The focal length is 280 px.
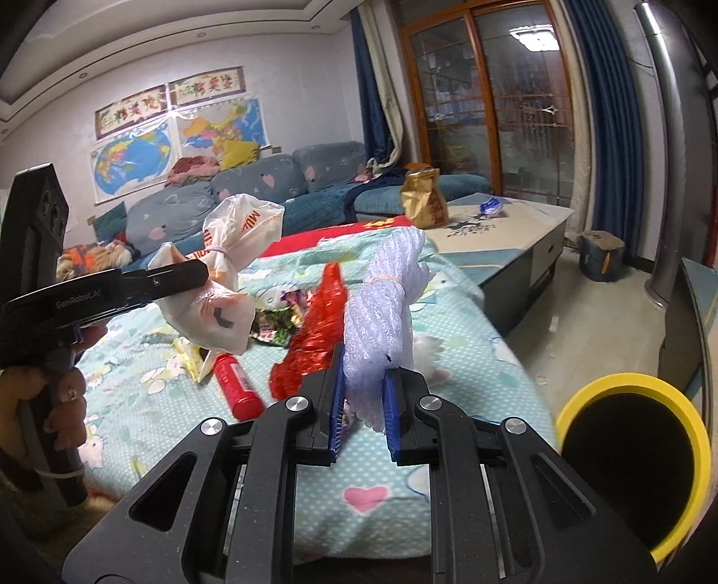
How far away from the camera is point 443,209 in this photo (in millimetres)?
1118

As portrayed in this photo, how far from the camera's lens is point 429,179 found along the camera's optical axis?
41.63 inches

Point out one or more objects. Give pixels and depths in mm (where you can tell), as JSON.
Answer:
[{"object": "red mesh bag", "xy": [314, 333]}, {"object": "red tube", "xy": [238, 387], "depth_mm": 253}, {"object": "yellow-rimmed bin", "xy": [637, 467]}]

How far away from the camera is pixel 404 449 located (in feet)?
0.208

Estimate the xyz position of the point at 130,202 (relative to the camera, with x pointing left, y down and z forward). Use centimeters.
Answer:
(232.1, -85.0, 200.6)

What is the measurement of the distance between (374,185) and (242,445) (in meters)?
2.406

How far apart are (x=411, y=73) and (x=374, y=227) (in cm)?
256.4

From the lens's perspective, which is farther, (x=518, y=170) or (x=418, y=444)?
(x=518, y=170)

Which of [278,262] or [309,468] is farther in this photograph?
[278,262]

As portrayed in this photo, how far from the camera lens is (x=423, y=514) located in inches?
5.74

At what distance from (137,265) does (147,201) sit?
0.793 meters

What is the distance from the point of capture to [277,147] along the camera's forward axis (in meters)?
2.801

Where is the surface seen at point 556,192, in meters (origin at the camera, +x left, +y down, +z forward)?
(-1.642, -0.771, 1.772)

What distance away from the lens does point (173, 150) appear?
2.132m

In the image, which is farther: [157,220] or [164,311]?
[157,220]

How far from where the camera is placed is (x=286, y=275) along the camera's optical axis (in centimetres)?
53.0

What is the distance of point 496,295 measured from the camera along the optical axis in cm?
78.7

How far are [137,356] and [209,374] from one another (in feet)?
0.673
